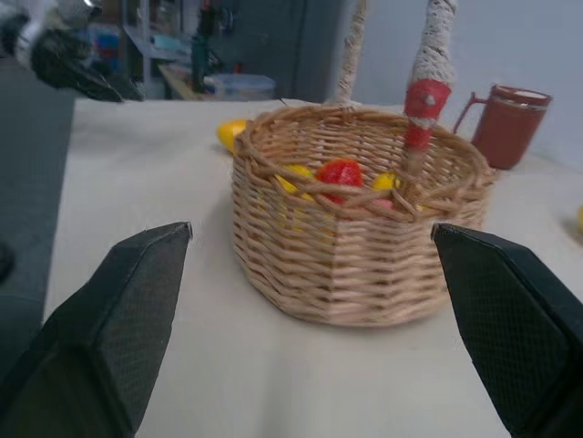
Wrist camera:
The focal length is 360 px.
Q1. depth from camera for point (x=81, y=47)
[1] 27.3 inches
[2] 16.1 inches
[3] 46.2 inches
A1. [2]

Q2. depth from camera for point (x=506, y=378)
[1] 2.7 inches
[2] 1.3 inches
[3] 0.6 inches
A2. [1]

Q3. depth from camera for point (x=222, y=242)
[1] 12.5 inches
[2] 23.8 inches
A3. [1]

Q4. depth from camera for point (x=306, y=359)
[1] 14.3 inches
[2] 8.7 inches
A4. [2]

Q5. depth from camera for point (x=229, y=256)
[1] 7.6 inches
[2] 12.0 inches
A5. [2]

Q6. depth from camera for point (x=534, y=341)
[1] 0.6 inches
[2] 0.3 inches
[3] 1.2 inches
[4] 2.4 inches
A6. [4]

